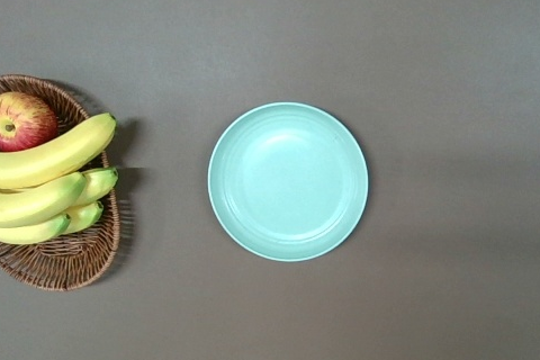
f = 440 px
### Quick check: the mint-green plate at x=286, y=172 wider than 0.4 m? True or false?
false

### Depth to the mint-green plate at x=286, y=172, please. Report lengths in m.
0.558 m

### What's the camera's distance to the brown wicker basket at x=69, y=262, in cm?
60.3 cm

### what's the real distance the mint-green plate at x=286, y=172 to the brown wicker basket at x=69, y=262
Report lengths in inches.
13.0 in

